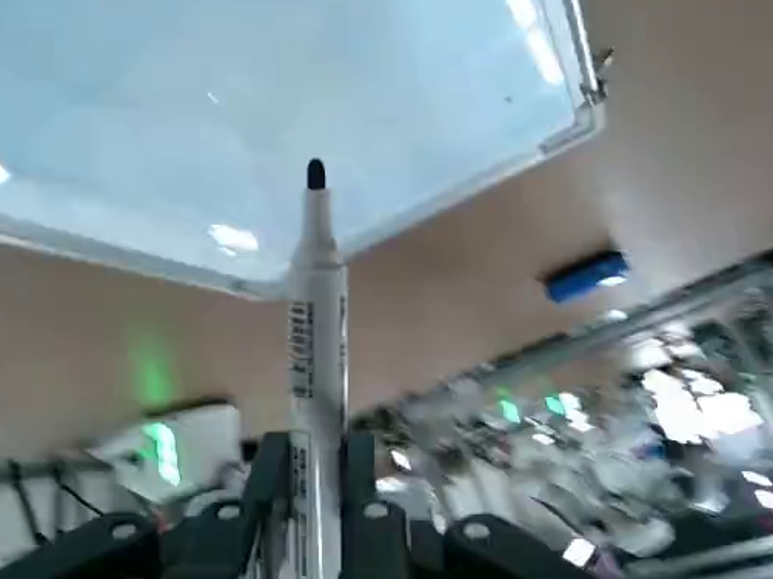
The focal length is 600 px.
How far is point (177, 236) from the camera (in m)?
0.38
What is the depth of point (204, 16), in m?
0.21
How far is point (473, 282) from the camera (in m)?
0.70
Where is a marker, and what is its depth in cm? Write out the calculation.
Position in the image: (316, 311)
Endpoints: (292, 394), (346, 394)
Span in the image = 346 - 292 = 54 px
True span ≈ 1.3 cm
Distance = focal length * true span / span in the image = 600 * 1.3 / 54 = 14.4 cm
